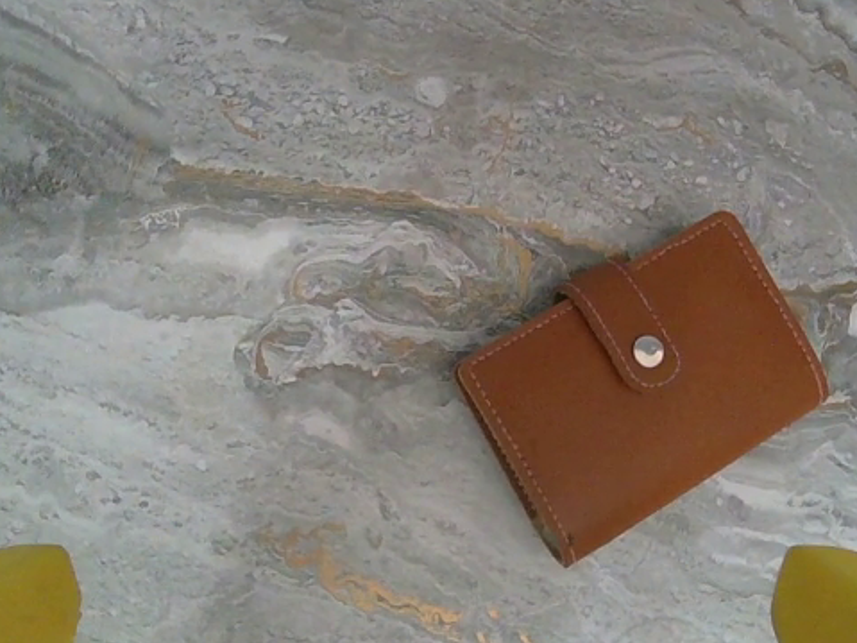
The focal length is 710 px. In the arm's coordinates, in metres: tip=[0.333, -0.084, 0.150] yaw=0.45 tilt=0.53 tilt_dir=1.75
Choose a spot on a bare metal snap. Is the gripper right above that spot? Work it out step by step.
Bare metal snap: pixel (646, 348)
Spot straight below the gripper: (361, 455)
Error right in the image: about 0.084 m
Error up in the image: about 0.034 m
Image right, in the arm's axes = (cos(yaw), sin(yaw)) = (cos(0.45), sin(0.45)) = (0.900, 0.435)
Image up, in the arm's axes = (-sin(yaw), cos(yaw)) = (-0.435, 0.900)
Move = error right * image right + error up * image up = 0.084 * (0.900, 0.435) + 0.034 * (-0.435, 0.900) = (0.061, 0.067) m
Goal = tip + move = (0.333, -0.084) + (0.061, 0.067) = (0.394, -0.017) m
Length of the move = sqrt(0.061^2 + 0.067^2) = 0.091 m
Lined up (within 0.02 m)? 0.091 >= 0.02, so no
